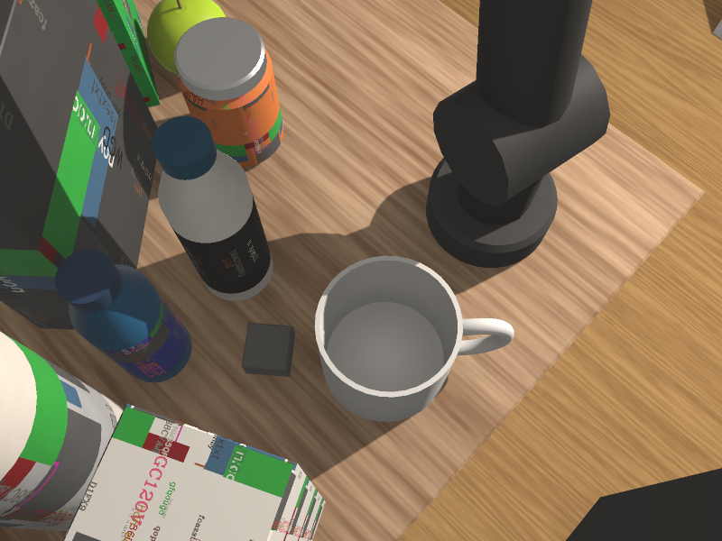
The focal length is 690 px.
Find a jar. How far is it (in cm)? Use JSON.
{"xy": [231, 87], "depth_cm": 44.4}
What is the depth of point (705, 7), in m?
1.72
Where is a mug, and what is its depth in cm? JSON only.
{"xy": [394, 336], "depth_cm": 47.8}
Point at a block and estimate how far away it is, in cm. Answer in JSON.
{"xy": [268, 349], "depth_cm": 45.7}
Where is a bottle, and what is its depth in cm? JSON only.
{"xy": [124, 316], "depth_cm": 37.5}
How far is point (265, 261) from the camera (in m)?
0.47
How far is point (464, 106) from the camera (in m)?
0.38
